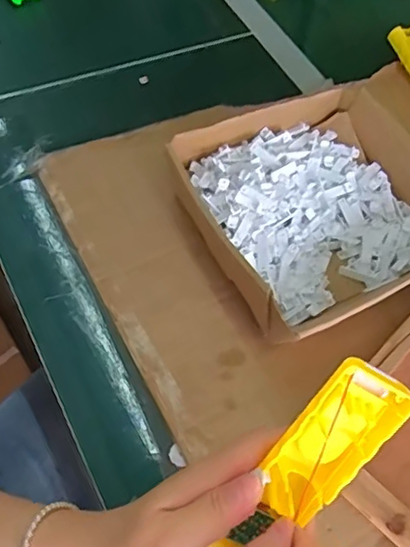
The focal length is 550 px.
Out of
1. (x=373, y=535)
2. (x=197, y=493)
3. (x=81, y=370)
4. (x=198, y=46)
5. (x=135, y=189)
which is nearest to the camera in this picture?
(x=197, y=493)

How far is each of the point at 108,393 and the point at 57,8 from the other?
51.8cm

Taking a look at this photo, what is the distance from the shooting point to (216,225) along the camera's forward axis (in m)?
0.509

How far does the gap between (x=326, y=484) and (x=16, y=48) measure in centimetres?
60.7

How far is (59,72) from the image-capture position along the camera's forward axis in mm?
649

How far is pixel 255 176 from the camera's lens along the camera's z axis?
0.523 meters

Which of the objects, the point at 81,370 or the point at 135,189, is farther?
the point at 135,189

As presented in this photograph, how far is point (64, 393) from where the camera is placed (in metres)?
0.452

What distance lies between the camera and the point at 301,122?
1.911 feet

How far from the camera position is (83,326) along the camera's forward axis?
1.590 feet

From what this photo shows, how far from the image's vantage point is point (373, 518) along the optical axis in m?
0.387

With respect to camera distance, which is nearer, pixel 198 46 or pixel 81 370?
pixel 81 370

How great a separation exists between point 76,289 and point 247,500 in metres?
0.288

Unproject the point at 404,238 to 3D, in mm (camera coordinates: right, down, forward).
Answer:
(191, -33, 529)

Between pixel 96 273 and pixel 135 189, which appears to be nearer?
pixel 96 273

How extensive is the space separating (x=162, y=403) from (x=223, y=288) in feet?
0.410

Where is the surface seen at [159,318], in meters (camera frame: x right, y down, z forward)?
(-0.041, 0.041, 0.494)

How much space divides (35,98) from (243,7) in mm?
310

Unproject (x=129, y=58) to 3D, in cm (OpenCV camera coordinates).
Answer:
(-9.0, -25.5, 67.3)

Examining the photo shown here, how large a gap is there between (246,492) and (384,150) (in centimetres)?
41.3

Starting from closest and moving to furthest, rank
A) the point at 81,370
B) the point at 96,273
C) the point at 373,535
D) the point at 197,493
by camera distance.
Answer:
1. the point at 197,493
2. the point at 373,535
3. the point at 81,370
4. the point at 96,273

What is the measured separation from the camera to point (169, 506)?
281 millimetres

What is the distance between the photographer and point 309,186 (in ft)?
1.780
